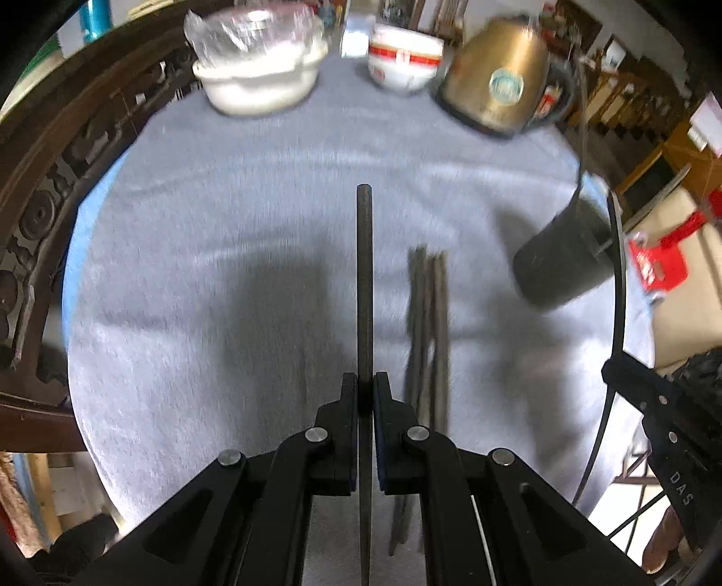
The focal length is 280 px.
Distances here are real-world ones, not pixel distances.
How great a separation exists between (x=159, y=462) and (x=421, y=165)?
380 millimetres

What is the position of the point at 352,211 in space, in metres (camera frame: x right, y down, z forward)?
(-0.007, -0.088, 0.240)

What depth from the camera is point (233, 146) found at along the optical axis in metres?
0.253

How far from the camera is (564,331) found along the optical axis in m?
0.233

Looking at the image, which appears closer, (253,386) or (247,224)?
(253,386)

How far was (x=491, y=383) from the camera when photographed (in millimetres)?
204

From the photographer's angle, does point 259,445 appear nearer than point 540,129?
Yes

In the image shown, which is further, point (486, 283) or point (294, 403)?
point (486, 283)

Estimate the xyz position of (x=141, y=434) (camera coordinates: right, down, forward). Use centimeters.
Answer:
(-16.8, 9.6, 14.6)

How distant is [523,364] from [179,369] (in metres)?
0.283

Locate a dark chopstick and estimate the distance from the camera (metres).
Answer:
(364, 280), 0.121 metres

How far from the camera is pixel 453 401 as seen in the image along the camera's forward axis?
0.194 meters

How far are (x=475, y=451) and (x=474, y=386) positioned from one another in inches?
2.09

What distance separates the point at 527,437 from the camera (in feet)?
0.628

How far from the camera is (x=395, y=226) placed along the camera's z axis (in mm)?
241

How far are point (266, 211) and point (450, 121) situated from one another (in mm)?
317

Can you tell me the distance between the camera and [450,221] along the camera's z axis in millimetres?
254

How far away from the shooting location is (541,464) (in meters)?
0.184

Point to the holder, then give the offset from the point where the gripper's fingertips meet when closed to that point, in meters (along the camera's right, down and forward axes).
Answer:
[560,262], offset (0.163, -0.073, 0.050)
